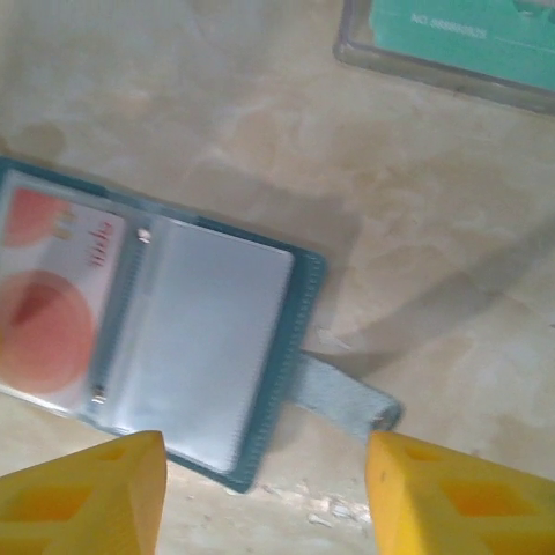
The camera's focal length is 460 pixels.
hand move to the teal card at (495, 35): Right by 0.080 meters; up by 0.082 meters; forward by 0.109 meters
